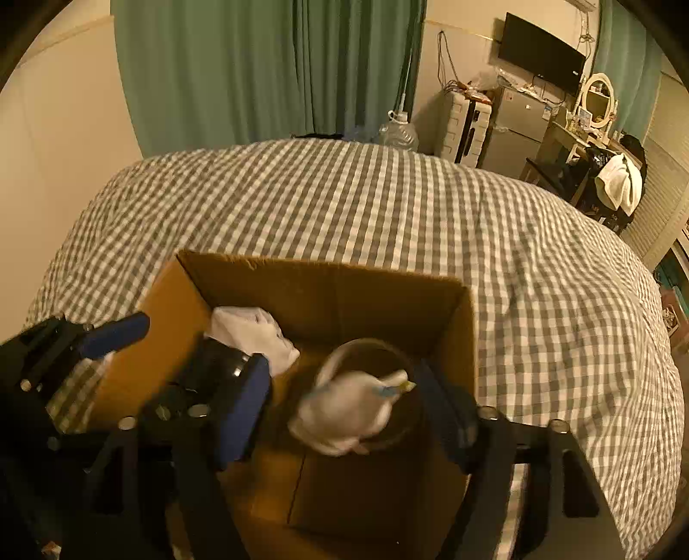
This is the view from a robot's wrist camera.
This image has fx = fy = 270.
In terms of distance to the camera, which is greater: pixel (240, 172) or pixel (283, 263)?
=> Pixel (240, 172)
Measure how far pixel (240, 172) and pixel (341, 471) are from each other.
=> 0.436 metres
Depth of pixel (327, 172) from the viewer?
=> 0.394 metres
